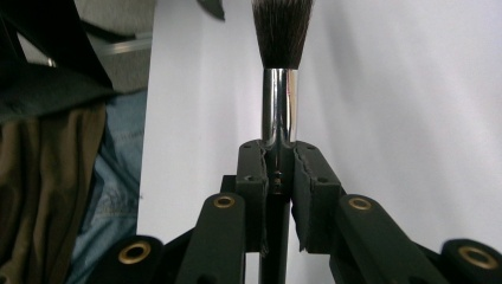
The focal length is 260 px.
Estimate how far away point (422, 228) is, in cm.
14.9
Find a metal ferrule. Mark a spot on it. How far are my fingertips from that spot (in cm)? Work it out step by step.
Where the fingertips would meet: pixel (271, 157), depth ≈ 11.2 cm
Metal ferrule: pixel (280, 78), depth ≈ 8.9 cm
Ahead = object depth − fingertip depth = 8.9 − 11.2 = -2.3 cm
Right of the fingertips ≈ 0.1 cm
Down from the fingertips ≈ -2.8 cm
Straight-line distance = √(ahead² + right² + down²) = √((-2.3)² + 0.1² + (-2.8)²) = 3.6 cm
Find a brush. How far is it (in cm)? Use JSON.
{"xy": [281, 14], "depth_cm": 8.1}
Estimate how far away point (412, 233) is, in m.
0.149
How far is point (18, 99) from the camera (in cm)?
27.7
